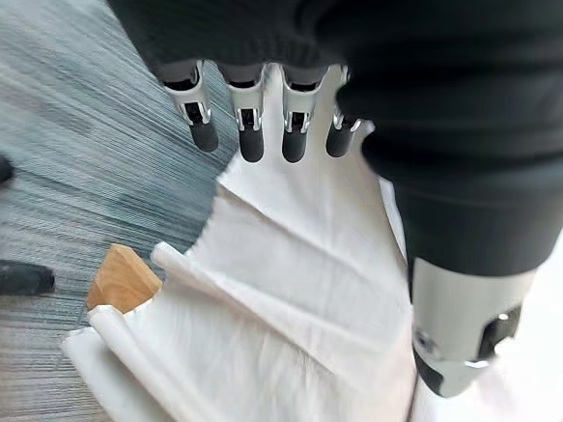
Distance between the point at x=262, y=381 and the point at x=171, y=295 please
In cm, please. That's roughly 21.2cm.
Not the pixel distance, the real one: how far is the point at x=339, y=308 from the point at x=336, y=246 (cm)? Somewhere around 7.0cm.
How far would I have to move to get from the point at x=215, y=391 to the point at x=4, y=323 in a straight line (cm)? Approximately 58.2cm.
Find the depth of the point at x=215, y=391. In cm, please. The camera is 33.8cm from the point at x=215, y=391.
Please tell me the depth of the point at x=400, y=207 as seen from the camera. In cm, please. 6.8cm, roughly.
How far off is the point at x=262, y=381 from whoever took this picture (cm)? It's 31.7cm away.
